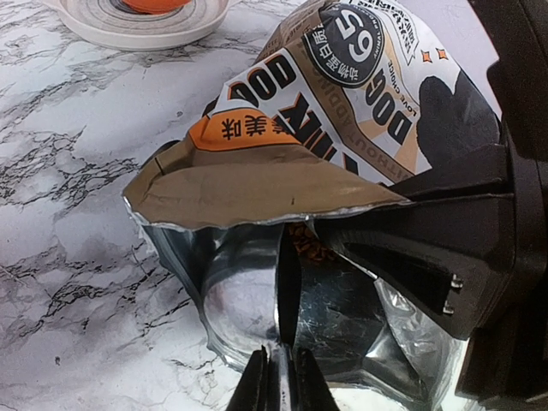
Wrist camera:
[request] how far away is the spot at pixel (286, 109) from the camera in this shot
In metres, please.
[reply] 0.152 metres
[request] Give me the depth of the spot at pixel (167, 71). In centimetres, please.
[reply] 22.3 centimetres
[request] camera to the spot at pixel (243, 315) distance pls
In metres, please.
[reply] 0.097 metres
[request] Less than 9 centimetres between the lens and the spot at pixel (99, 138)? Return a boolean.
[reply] false
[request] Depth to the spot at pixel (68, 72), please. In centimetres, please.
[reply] 18.0 centimetres
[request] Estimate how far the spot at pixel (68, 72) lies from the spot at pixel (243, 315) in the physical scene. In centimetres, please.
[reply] 24.1 centimetres
